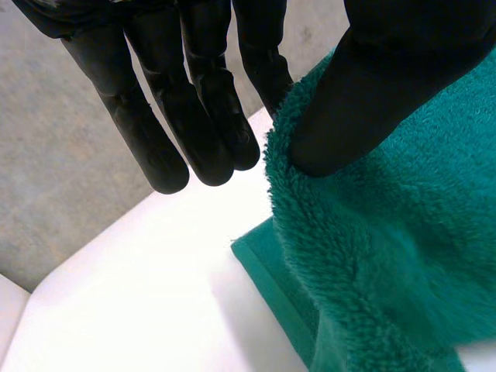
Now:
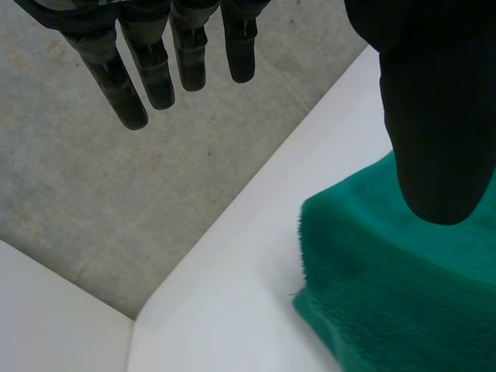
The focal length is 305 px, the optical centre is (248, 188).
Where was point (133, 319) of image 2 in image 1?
[29, 291]
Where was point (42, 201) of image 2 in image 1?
out of view
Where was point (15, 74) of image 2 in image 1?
out of view
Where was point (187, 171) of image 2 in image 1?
[114, 151]
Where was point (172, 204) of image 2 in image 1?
[92, 182]
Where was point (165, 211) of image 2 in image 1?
[83, 187]
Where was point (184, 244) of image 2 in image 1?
[98, 223]
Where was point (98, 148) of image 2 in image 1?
[16, 108]
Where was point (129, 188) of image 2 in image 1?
[46, 158]
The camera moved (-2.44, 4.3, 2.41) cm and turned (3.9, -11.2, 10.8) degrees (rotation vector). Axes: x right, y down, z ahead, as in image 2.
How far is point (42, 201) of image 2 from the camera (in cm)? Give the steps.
Match in image 1: out of view, so can't triangulate
Estimated depth: about 54.7 cm
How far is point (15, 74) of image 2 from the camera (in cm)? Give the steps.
Match in image 1: out of view, so can't triangulate
Estimated depth: about 50.3 cm
